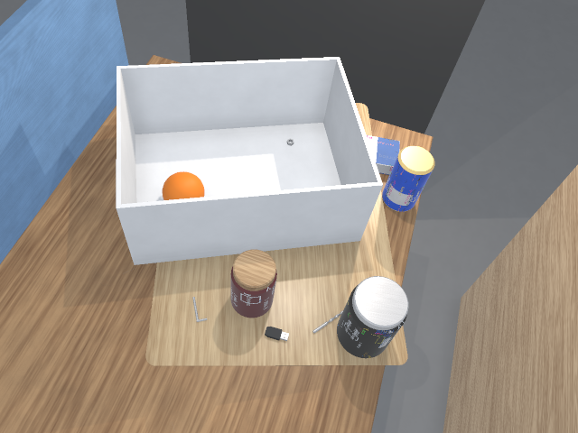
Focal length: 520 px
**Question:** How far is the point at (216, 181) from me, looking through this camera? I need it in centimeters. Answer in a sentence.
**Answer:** Seen from the camera, the point at (216, 181) lies at a depth of 98.9 cm.

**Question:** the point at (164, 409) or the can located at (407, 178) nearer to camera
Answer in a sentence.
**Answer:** Of the can located at (407, 178) and the point at (164, 409), the one nearer the lens is the point at (164, 409).

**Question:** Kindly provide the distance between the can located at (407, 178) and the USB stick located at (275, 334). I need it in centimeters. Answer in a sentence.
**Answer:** A straight line from the can located at (407, 178) to the USB stick located at (275, 334) would be 35.2 cm long.

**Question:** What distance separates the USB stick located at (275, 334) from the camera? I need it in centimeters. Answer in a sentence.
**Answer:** In camera coordinates, the USB stick located at (275, 334) has a depth of 82.8 cm.

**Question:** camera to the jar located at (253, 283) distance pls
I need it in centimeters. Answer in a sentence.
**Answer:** The jar located at (253, 283) lies at roughly 75.6 cm from the camera.

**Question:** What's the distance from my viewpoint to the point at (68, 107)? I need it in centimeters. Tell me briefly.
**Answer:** The depth of the point at (68, 107) is 104.8 cm.

